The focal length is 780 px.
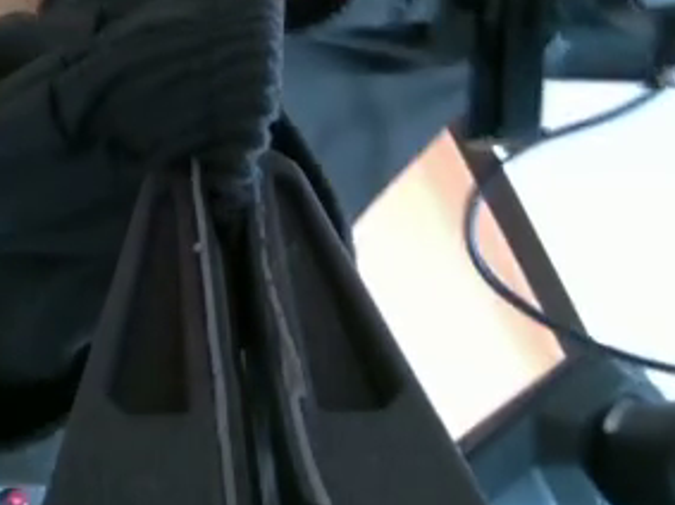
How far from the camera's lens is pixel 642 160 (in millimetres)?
1509

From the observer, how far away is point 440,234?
1686 mm

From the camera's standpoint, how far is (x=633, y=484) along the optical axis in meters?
0.567

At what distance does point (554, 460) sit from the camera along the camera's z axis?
1.918ft

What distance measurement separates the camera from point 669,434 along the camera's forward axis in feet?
1.818

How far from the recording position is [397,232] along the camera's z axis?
1631mm

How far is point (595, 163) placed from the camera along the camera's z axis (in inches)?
61.65

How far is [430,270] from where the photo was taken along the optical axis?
1.654m

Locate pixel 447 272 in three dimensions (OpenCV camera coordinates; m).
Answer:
(0.210, 0.040, 1.674)

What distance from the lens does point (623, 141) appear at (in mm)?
1526

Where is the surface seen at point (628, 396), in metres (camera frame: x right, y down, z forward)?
(0.198, 0.101, 0.611)
